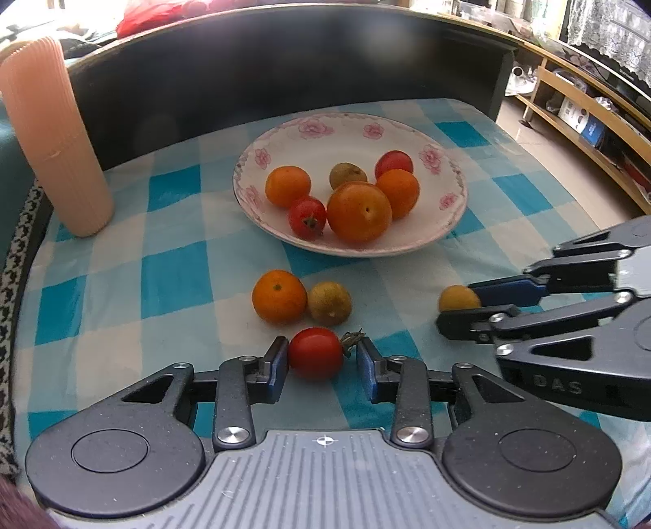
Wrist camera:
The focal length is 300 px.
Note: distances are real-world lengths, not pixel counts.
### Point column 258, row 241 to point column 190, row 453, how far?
Around 6.8 in.

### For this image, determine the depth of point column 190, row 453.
Around 2.1 in.

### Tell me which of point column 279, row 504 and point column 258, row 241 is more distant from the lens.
Point column 258, row 241.

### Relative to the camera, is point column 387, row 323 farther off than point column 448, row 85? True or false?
False.

